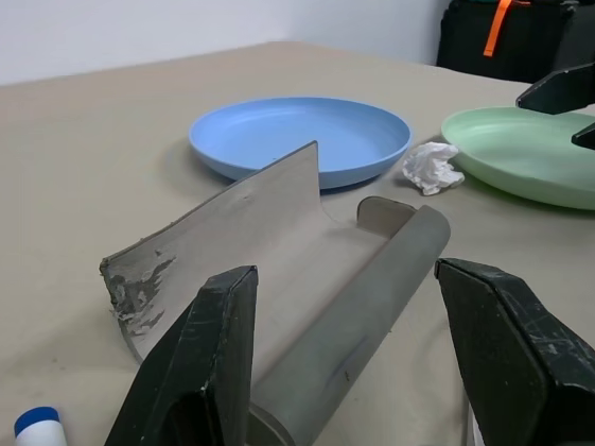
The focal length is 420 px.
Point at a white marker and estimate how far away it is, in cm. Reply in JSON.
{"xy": [40, 434], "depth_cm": 13.7}
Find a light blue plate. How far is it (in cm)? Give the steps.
Location: (238, 138)
Edge pixels: (191, 143), (408, 143)
Size in pixels = 408 − 191 = 217 px
Real size ≈ 17.8 cm
Depth = focal length × real size ÷ size in pixels = 420 × 17.8 ÷ 217 = 34.5 cm
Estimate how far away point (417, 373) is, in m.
0.17
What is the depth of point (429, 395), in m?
0.17
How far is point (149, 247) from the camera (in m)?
0.15
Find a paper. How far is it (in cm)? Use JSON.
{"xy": [426, 167], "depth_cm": 31.6}
